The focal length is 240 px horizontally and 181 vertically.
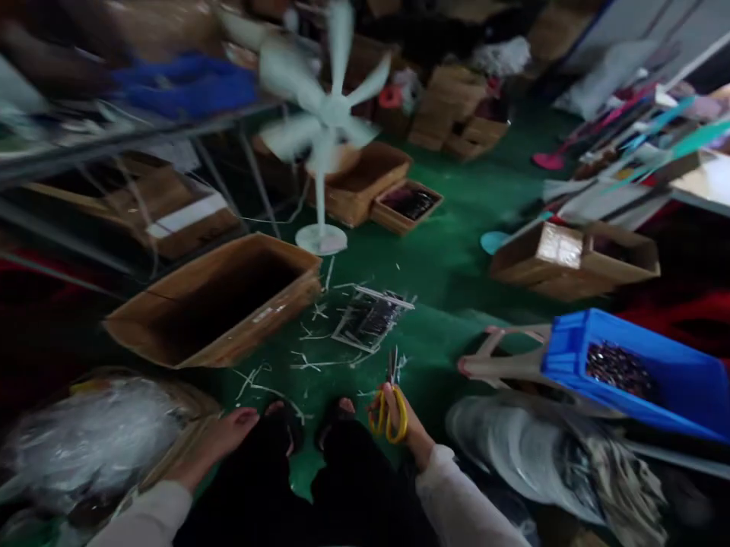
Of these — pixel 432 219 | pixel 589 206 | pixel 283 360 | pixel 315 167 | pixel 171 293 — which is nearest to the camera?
pixel 171 293

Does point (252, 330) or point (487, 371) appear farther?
point (487, 371)

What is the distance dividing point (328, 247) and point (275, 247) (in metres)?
0.496

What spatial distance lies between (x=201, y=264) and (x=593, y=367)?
1453mm

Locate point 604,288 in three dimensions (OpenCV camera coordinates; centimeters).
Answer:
(145.4, 12.2, 148.5)

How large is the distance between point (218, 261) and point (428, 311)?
1106mm

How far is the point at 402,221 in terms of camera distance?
1.519 metres

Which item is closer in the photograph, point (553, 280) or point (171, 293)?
point (171, 293)

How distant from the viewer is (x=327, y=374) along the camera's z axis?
1.113 metres

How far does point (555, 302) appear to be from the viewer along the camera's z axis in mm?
1576

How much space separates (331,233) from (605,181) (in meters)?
1.371

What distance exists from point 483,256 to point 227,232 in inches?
64.35

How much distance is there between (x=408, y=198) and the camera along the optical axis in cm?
144.0

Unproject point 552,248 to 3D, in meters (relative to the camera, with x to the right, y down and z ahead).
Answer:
(0.934, -0.167, 1.215)

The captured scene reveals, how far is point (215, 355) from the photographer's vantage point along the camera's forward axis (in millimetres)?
785

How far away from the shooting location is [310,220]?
1.712 metres

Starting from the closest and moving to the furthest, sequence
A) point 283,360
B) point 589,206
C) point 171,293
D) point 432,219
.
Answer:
point 171,293
point 283,360
point 589,206
point 432,219

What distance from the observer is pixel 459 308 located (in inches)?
58.26

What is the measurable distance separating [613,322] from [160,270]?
1.853 m

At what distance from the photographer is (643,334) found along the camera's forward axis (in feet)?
2.734

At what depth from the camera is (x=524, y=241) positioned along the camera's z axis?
134.9 centimetres

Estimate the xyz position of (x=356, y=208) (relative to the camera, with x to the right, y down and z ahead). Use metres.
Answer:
(-0.047, -0.477, 1.337)

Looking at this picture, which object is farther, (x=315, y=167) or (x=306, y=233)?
(x=306, y=233)
